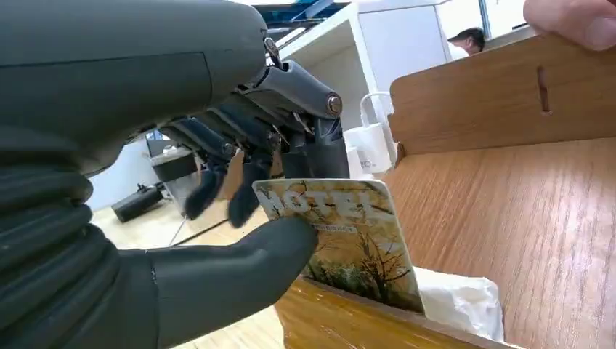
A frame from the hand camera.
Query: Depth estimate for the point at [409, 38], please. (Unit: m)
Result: roughly 0.429 m
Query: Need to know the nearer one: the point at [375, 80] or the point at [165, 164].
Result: the point at [375, 80]
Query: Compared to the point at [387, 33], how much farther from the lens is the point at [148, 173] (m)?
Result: roughly 1.027 m
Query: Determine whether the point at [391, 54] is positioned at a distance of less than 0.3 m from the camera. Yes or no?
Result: no
